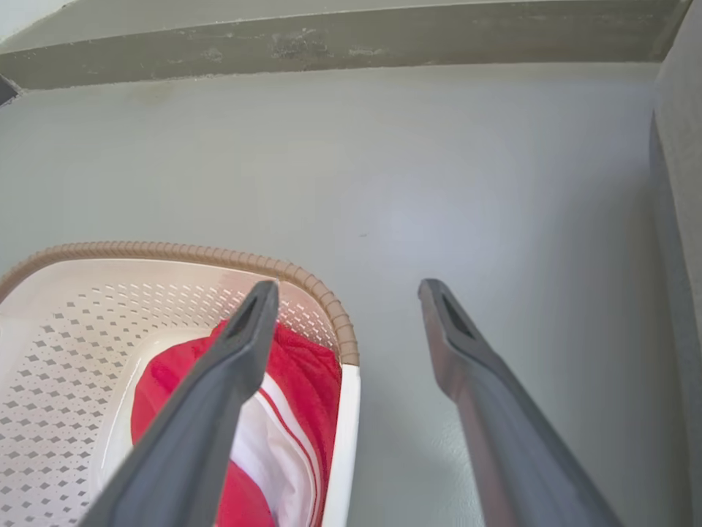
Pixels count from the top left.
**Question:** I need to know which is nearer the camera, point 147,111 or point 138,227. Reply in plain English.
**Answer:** point 138,227

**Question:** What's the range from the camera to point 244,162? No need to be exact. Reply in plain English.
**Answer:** About 532 mm from the camera.

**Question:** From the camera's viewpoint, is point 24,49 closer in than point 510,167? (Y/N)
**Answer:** N.

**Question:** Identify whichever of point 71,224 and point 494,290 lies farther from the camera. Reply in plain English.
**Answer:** Looks like point 71,224.

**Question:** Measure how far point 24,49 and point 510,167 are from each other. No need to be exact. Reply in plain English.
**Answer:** Approximately 842 mm.

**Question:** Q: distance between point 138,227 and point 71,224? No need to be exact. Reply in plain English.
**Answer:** The distance is about 137 mm.

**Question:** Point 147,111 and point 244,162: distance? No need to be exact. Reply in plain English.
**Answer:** Roughly 272 mm.

